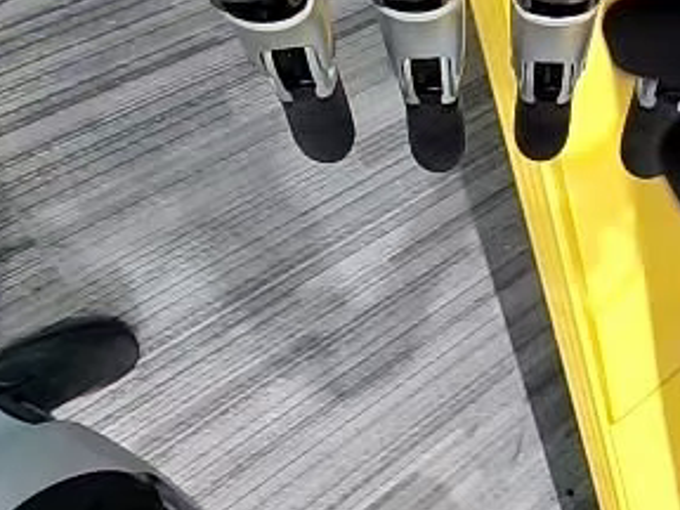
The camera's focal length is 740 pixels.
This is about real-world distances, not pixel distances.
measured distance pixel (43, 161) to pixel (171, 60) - 13.4 cm
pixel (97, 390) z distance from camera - 71.3 cm
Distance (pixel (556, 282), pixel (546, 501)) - 53.0 cm
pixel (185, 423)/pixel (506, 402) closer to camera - Pixel (185, 423)
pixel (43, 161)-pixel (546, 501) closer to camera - Pixel (43, 161)
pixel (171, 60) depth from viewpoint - 68.8 cm
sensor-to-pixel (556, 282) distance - 70.7 cm
